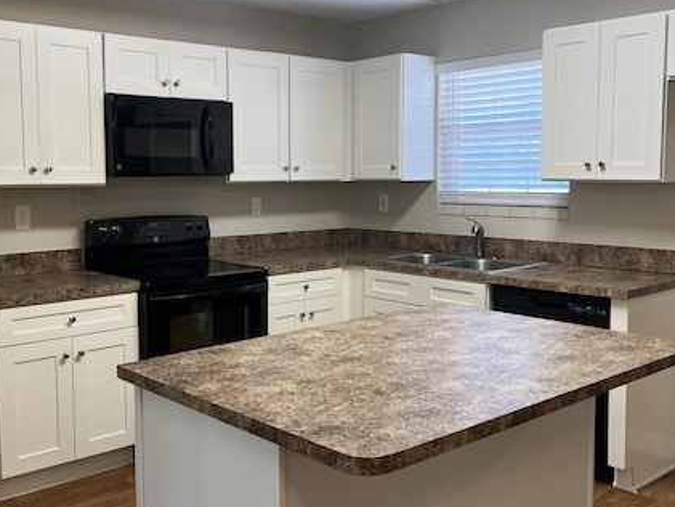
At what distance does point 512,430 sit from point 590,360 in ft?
0.94

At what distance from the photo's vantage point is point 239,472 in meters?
1.63

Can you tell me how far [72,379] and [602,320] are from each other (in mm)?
2331

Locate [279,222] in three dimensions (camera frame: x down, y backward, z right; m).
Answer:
(-0.20, -4.74, -0.37)

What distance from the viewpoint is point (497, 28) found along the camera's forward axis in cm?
427

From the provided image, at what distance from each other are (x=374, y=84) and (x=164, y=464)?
3171 millimetres

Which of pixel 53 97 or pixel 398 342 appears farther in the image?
pixel 53 97

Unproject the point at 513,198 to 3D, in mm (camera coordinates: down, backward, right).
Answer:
(-318, -4325, 999)

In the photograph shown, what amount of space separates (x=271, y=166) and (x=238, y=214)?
40 centimetres

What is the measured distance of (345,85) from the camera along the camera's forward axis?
4.63m

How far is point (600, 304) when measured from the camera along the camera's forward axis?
3354 mm

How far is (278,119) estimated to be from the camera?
4277mm

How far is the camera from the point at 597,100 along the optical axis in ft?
11.7

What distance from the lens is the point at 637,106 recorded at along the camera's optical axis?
3.44 meters

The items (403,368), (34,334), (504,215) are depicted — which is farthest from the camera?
(504,215)

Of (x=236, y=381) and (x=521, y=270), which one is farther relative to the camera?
(x=521, y=270)

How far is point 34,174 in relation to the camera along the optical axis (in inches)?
128

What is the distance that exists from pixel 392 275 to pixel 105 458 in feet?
5.81

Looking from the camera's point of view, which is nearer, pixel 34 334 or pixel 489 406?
pixel 489 406

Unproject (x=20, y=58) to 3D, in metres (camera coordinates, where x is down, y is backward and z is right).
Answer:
(-0.86, -3.16, -1.41)

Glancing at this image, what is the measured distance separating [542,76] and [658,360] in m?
2.10

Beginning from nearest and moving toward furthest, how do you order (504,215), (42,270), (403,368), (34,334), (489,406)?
(489,406) → (403,368) → (34,334) → (42,270) → (504,215)

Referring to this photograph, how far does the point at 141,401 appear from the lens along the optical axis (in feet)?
6.27
